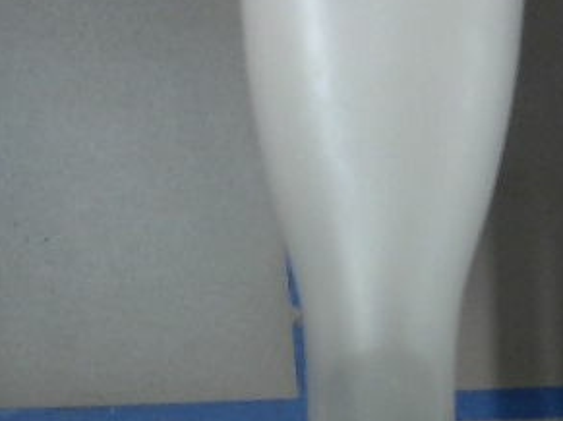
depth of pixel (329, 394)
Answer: 5.4 inches
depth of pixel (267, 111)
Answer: 5.4 inches
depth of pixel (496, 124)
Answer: 5.2 inches
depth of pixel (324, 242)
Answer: 5.3 inches
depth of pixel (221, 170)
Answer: 8.8 inches
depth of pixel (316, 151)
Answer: 5.1 inches
